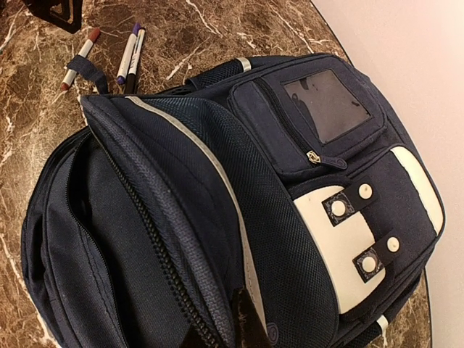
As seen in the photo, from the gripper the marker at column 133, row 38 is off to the left.
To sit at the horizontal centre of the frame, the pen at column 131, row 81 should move right.
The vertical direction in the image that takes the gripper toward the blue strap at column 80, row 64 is up.
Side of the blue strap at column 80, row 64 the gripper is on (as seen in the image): right
